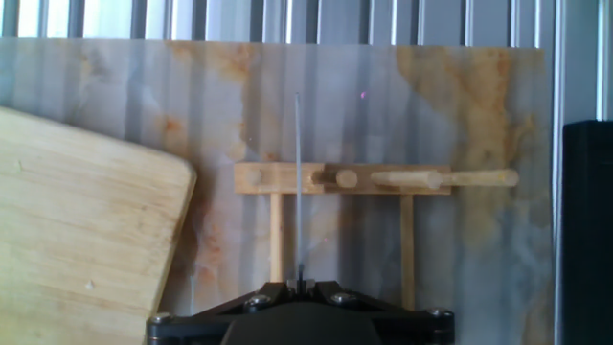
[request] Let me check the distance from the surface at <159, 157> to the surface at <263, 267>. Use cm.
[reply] 10.4
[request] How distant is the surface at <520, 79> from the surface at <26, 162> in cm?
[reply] 35.3
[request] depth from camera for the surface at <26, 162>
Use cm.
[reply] 26.5
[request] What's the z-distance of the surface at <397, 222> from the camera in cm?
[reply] 32.2
